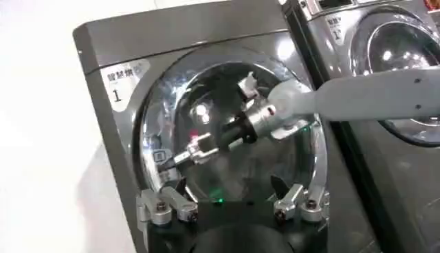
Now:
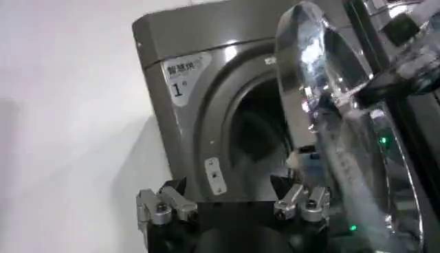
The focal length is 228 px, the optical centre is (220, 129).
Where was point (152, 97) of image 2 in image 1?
[94, 102]
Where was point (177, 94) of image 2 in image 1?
[117, 100]
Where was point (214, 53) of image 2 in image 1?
[152, 60]
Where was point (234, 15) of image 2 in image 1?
[174, 22]
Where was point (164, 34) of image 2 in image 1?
[103, 42]
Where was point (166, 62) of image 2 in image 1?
[105, 70]
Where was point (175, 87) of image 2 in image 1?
[114, 93]
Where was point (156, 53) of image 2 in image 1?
[96, 61]
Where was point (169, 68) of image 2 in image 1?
[108, 75]
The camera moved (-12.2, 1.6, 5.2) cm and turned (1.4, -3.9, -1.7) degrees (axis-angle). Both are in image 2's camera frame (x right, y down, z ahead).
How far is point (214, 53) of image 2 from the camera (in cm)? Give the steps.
Match in image 1: (152, 60)
Lens distortion: small
With the camera's turn undone = (152, 60) rotated by (-1.4, 3.9, 1.7) degrees = (171, 65)
Parallax in x = 171 - 214 = -43 px
Pixels from centre = 171 - 220 = -49 px
Depth = (focal length * move right - pixels from centre * move ahead) / parallax = (228 * (-12.2) - (-49) * 5.2) / (-43) = (-2781.6 - (-254.8)) / (-43) = -2526.8 / (-43) = 58.8 cm
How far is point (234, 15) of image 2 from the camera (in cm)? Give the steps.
Match in image 1: (174, 22)
Lens distortion: small
With the camera's turn undone = (174, 22) rotated by (-1.4, 3.9, 1.7) degrees = (193, 29)
Parallax in x = 193 - 234 = -41 px
Pixels from centre = 193 - 220 = -27 px
Depth = (focal length * move right - pixels from centre * move ahead) / parallax = (228 * (-12.2) - (-27) * 5.2) / (-41) = (-2781.6 - (-140.4)) / (-41) = -2641.2 / (-41) = 64.4 cm
